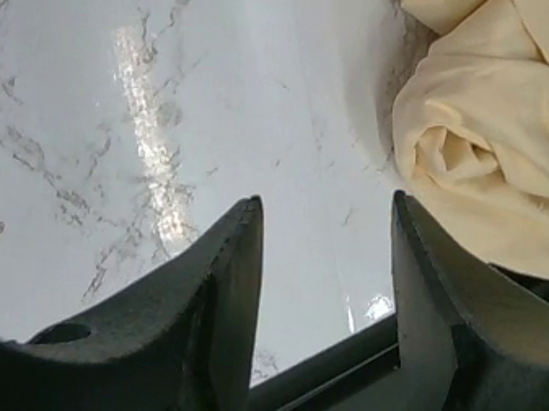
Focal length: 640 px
[request] How far past the fingertips, in the pointing direction, is the yellow cloth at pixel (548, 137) in m? Reply in plain English.
[reply] It's 0.157 m.
[request] Relative to my gripper, is the yellow cloth on the left or the right? Reply in plain English.
[reply] I'd say right.
